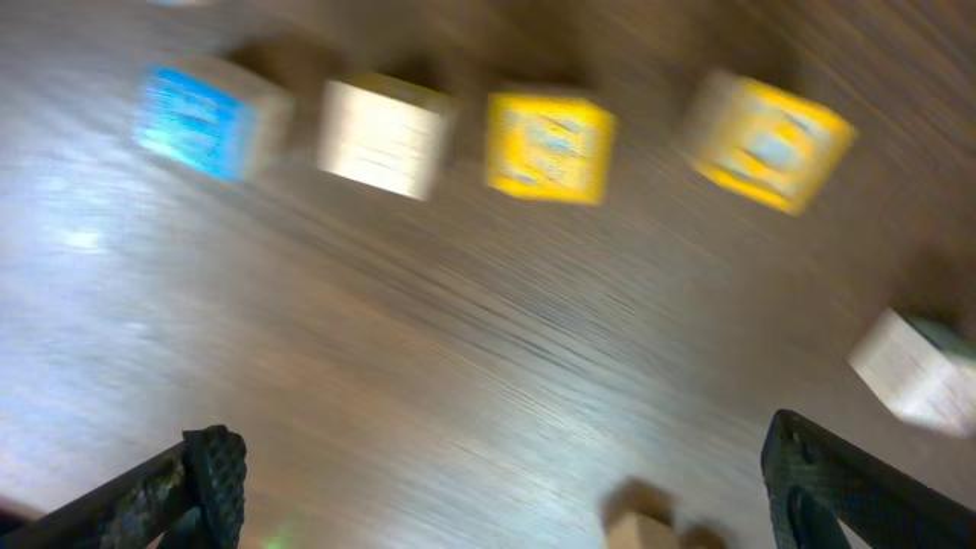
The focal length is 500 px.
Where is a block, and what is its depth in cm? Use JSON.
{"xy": [215, 113], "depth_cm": 16.1}
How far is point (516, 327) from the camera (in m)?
0.228
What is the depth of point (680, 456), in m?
0.257
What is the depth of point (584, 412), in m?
0.248
